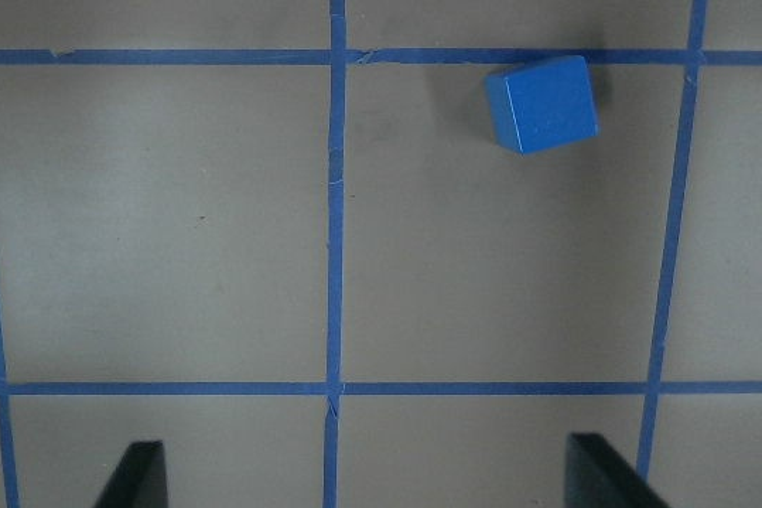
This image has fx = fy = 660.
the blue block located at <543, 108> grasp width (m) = 0.061
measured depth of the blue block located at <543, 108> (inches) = 15.6
